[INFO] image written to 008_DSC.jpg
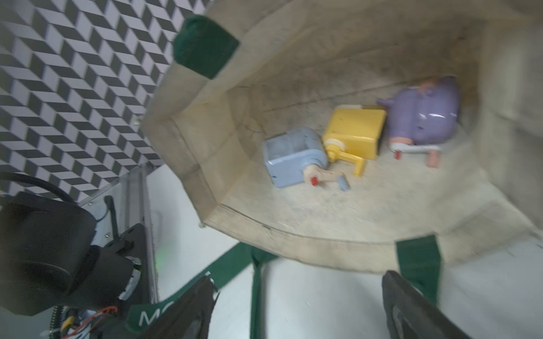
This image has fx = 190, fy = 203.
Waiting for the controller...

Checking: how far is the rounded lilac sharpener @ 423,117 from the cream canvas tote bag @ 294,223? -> 0.191 metres
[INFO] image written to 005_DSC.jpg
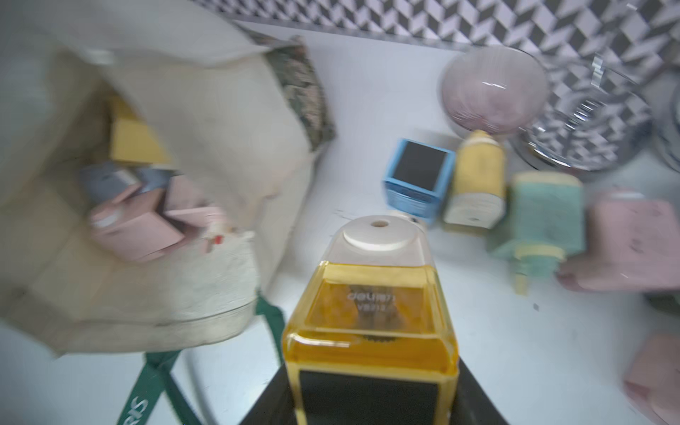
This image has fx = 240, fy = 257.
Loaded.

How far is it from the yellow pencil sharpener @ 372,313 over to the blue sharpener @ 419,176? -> 0.176 metres
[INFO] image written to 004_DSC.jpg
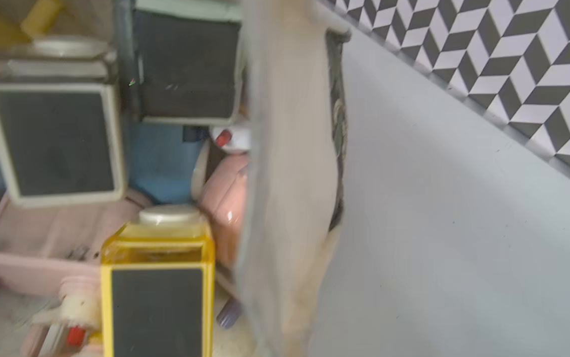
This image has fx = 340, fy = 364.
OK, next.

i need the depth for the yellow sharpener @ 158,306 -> 0.131 metres
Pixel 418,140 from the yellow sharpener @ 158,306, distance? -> 0.292 metres
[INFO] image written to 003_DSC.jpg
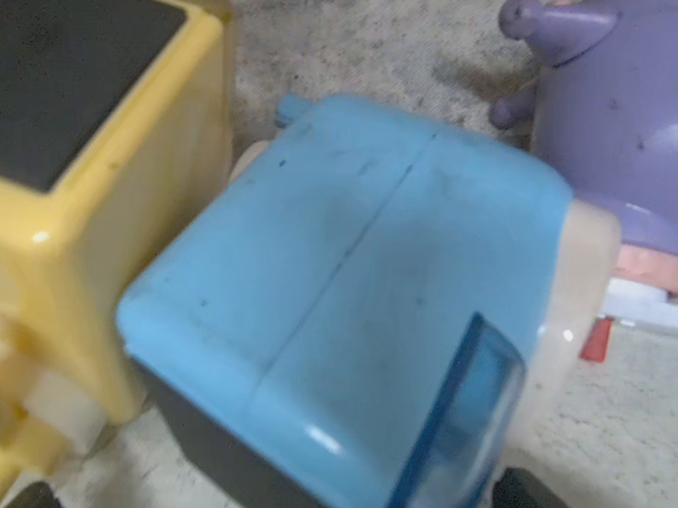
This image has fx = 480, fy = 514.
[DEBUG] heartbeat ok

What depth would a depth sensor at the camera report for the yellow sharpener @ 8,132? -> 0.058 metres
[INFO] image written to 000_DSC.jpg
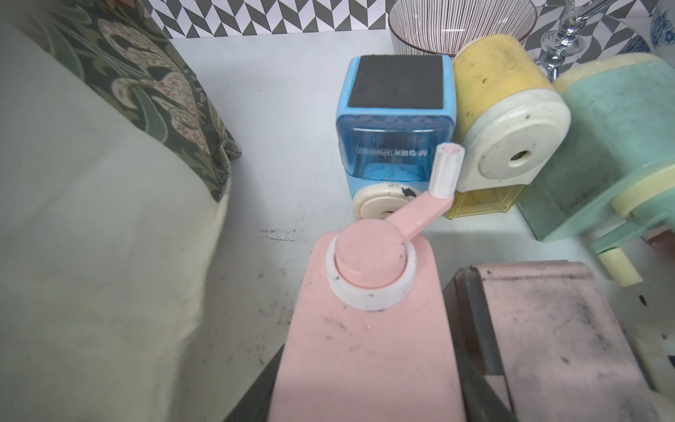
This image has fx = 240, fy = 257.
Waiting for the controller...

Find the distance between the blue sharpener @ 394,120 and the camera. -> 0.113 metres
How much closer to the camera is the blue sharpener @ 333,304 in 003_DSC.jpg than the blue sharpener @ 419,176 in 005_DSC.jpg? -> 0.142 metres
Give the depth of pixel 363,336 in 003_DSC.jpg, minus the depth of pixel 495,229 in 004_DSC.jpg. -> -0.238 metres
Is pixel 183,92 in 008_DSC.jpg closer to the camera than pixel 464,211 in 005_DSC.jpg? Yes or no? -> Yes
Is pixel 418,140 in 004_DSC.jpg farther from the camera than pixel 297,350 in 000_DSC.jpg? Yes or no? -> Yes
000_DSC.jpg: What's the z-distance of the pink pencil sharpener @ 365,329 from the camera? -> 0.068 metres
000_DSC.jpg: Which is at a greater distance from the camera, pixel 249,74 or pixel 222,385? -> Pixel 249,74
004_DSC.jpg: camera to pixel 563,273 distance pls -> 0.296 metres
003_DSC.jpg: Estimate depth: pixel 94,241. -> 0.061 metres
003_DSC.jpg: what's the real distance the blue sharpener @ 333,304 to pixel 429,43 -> 0.162 metres
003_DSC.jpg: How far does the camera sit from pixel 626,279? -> 0.135 metres
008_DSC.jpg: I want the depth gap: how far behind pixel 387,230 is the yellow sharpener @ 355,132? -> 0.035 metres
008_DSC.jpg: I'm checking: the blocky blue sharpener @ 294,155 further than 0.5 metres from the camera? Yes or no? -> No
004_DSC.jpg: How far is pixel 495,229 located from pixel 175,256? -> 0.281 metres
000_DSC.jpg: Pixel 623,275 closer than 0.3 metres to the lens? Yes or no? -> Yes
